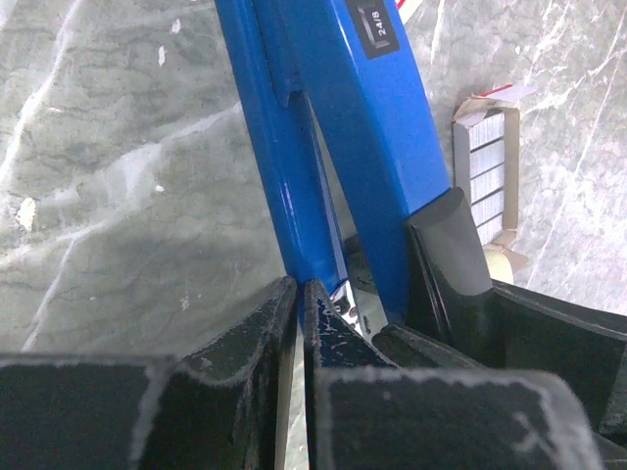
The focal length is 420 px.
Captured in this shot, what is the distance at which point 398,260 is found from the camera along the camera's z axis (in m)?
0.11

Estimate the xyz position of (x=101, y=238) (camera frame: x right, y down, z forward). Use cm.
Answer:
(-5.6, 0.1, 11.2)

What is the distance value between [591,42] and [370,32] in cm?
25.8

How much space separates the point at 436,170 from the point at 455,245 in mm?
21

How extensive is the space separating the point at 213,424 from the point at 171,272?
0.277ft

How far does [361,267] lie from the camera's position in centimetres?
16.1

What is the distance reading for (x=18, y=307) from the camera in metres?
0.10

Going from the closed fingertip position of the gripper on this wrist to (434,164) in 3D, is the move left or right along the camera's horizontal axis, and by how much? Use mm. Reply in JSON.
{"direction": "right", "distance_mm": 37}

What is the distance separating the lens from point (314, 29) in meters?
0.10

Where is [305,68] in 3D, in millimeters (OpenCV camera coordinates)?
(-2, -42, 107)

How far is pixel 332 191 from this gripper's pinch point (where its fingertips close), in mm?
38

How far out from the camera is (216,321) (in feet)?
0.46

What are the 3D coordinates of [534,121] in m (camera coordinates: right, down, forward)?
(0.131, -0.067, 0.249)

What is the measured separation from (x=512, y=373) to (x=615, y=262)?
46.3cm

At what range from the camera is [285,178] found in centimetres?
13.4

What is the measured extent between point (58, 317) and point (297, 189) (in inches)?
3.01

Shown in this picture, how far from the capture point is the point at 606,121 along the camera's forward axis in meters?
0.32

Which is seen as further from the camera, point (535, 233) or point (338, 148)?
point (535, 233)

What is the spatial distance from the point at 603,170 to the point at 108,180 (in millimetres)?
369

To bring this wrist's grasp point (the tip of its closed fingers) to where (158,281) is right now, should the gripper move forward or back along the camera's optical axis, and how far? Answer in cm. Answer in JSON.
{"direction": "back", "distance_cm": 2.5}

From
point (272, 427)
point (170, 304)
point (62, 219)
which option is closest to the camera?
point (272, 427)

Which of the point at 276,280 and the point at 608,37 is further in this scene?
the point at 608,37

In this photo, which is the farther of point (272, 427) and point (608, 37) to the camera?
point (608, 37)

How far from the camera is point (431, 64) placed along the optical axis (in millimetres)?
181

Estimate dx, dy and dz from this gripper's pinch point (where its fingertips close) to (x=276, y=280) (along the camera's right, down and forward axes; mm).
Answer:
(-8, -2, 1)

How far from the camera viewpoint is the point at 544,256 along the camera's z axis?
11.56 inches

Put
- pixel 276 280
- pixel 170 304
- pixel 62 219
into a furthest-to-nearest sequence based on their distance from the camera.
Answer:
pixel 276 280 → pixel 170 304 → pixel 62 219
